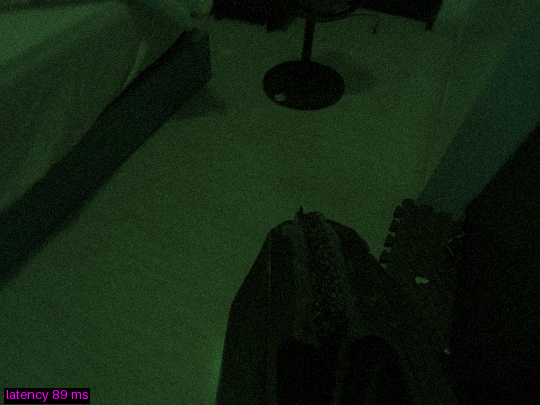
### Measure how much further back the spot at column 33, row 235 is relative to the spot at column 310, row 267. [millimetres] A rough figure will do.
818

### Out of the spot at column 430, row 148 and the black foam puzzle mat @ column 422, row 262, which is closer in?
black foam puzzle mat @ column 422, row 262

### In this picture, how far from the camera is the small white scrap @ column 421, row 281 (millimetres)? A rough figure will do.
822

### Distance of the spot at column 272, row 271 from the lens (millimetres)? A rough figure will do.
74

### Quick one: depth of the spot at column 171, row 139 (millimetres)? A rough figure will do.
1158

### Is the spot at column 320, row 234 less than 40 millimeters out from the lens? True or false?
False

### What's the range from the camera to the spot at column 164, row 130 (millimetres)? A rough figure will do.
1188

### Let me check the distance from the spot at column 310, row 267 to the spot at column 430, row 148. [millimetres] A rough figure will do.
1180

